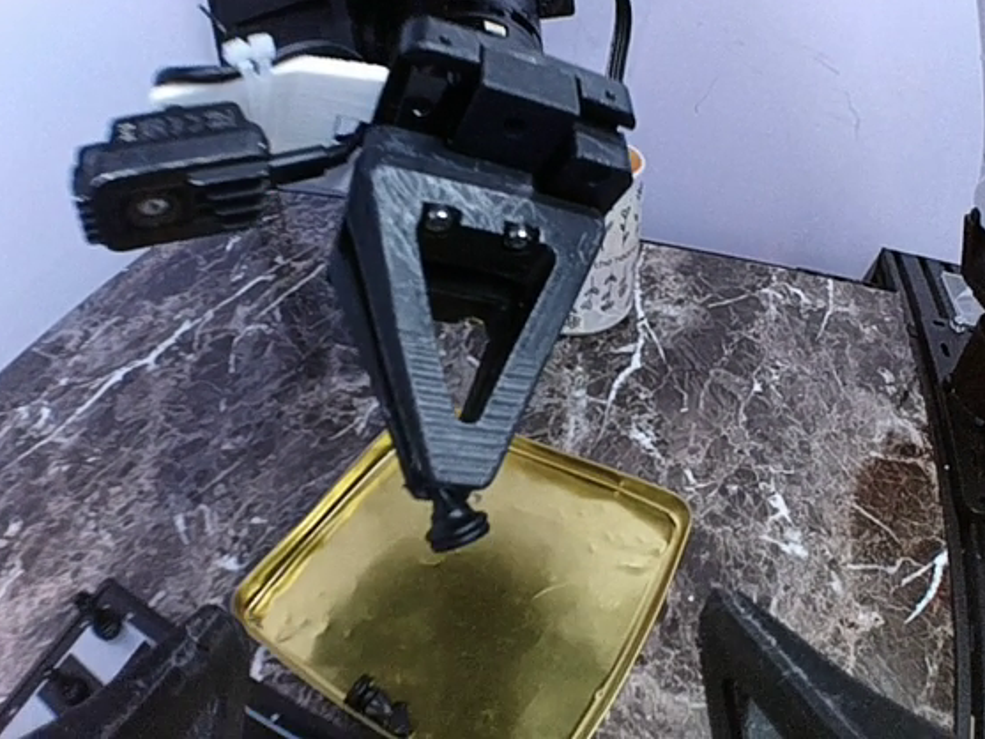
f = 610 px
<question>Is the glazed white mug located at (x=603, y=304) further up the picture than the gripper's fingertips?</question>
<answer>Yes</answer>
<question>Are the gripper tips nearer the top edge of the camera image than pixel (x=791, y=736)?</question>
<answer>Yes</answer>
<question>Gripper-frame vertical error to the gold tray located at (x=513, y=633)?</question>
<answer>Down: 14.7 cm</answer>
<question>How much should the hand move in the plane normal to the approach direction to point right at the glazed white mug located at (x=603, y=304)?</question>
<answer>Right: 9.2 cm; down: 6.9 cm</answer>
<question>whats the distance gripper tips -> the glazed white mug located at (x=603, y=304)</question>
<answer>Roughly 32.9 cm</answer>
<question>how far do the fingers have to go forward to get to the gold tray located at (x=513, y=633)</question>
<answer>Roughly 10.9 cm</answer>
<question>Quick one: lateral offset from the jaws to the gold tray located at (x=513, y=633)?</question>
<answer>Right: 2.1 cm</answer>
